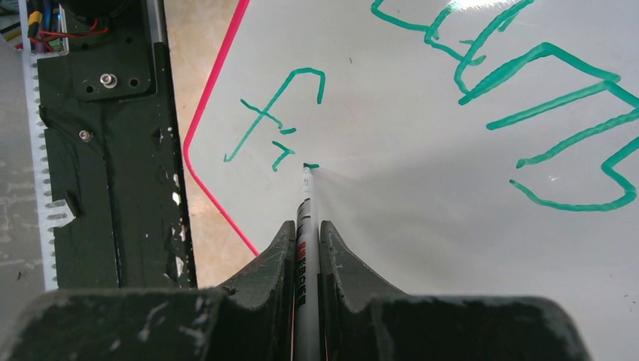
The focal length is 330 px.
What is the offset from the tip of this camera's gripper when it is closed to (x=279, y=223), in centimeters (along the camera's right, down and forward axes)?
(-2.5, 0.9, 8.4)

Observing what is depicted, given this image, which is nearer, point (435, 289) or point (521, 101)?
point (521, 101)

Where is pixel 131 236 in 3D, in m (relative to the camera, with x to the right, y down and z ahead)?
(-0.169, 0.048, 0.289)

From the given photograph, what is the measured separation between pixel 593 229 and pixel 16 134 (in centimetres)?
42.2

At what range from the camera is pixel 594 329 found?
0.14 metres

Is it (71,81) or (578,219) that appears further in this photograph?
(71,81)

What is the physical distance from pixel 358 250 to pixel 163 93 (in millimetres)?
230

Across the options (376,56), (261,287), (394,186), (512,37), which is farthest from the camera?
(394,186)

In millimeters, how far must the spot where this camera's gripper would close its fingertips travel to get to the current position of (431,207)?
60

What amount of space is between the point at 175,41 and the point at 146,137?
0.309ft

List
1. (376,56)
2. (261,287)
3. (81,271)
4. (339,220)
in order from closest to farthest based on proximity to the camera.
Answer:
1. (261,287)
2. (376,56)
3. (339,220)
4. (81,271)

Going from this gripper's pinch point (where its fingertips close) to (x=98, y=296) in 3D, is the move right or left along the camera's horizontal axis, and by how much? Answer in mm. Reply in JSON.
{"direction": "left", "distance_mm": 19}

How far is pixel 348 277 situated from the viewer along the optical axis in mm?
82

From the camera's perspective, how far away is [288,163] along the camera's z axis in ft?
0.66

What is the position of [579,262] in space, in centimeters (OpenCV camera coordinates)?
(10.7, 3.3, 13.3)

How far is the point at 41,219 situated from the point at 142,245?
9.3 cm

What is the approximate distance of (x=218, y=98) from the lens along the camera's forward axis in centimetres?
21.3

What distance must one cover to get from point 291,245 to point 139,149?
0.820 feet

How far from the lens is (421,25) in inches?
4.96

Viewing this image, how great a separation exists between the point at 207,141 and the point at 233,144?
1.07 inches

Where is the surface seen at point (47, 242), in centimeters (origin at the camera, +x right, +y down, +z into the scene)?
(-24.2, 5.3, 28.6)

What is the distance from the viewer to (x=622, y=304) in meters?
0.13

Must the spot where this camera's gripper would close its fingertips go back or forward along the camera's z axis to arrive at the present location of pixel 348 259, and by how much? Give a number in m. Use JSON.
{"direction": "back", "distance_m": 0.055}

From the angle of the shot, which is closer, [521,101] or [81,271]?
[521,101]

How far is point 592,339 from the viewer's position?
0.480ft

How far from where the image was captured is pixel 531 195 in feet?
0.43

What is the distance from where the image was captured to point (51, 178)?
0.947 feet
